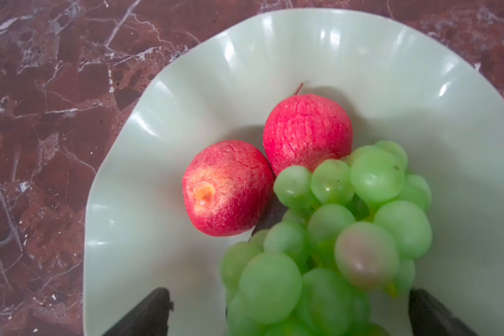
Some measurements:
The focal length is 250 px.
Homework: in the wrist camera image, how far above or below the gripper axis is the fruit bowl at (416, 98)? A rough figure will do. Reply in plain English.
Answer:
5 centimetres up in the tool frame.
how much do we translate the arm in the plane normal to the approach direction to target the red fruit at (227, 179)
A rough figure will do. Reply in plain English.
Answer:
Go 3 centimetres to the left and 2 centimetres up.
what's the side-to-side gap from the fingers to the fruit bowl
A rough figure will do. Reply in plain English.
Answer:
Estimate: 7 centimetres to the right.
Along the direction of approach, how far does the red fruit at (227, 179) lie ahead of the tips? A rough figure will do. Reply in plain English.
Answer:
About 6 centimetres.
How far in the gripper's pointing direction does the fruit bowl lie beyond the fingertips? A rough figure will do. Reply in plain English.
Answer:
The fruit bowl is 7 centimetres ahead.
